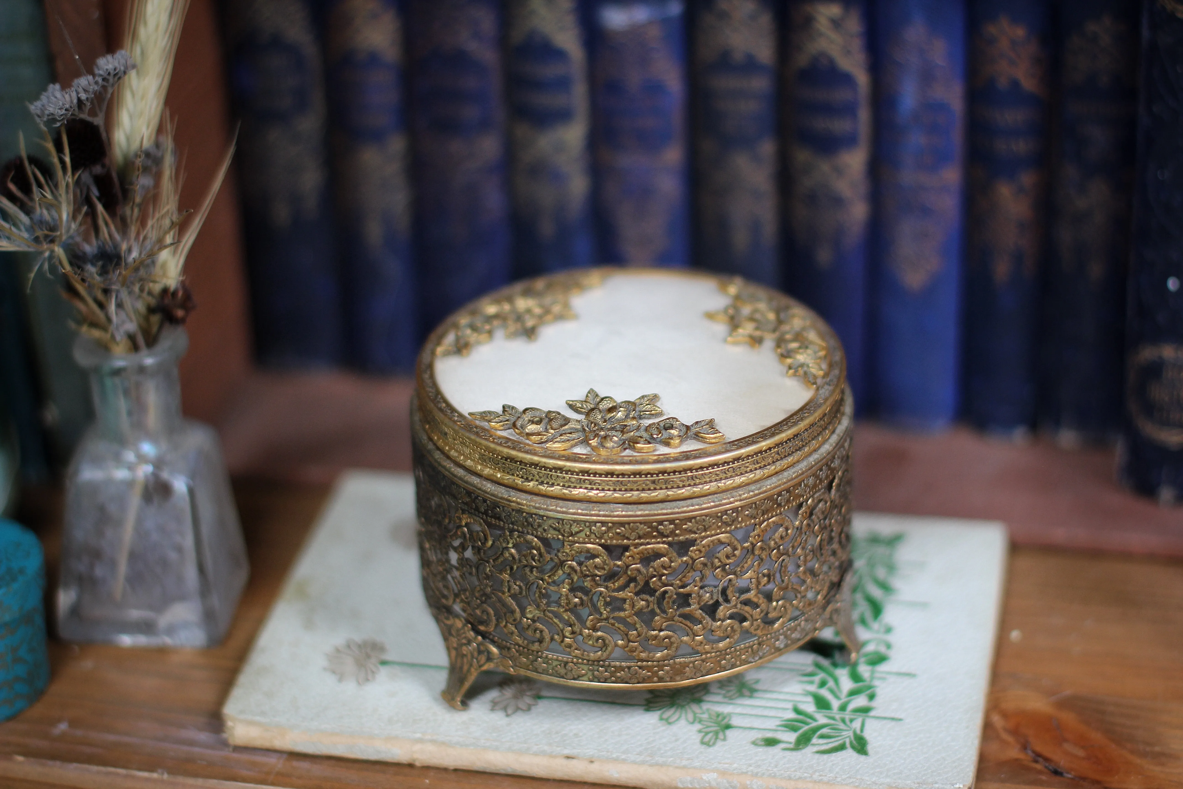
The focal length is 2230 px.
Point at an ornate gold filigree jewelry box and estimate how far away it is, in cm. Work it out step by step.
Position in the image: (632, 478)
Opposite edges: (419, 510), (848, 446)
Apparent span = sqrt((848 - 419)^2 + (510 - 446)^2) = 434 px
Physical span ≈ 10.7 cm
Distance = focal length * physical span / apparent span = 2230 * 10.7 / 434 = 55.0 cm
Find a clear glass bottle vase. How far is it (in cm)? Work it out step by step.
Position in the image: (147, 511)
Opposite edges: (137, 355), (156, 644)
Apparent span = sqrt((156 - 137)^2 + (644 - 355)^2) = 290 px
Physical span ≈ 7.9 cm
Distance = focal length * physical span / apparent span = 2230 * 7.9 / 290 = 60.7 cm
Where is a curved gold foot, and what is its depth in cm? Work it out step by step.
Position in the image: (463, 657)
Opposite edges: (460, 618), (466, 709)
Apparent span = sqrt((466 - 460)^2 + (709 - 618)^2) = 91 px
Physical span ≈ 2.3 cm
Distance = focal length * physical span / apparent span = 2230 * 2.3 / 91 = 56.4 cm
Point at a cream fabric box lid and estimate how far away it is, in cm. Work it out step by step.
Position in the image: (628, 385)
Opposite edges: (419, 392), (845, 377)
Apparent span = sqrt((845 - 419)^2 + (392 - 377)^2) = 426 px
Physical span ≈ 10.7 cm
Distance = focal length * physical span / apparent span = 2230 * 10.7 / 426 = 56.0 cm
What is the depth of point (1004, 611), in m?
0.625
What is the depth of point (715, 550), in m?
0.553
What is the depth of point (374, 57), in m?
0.679
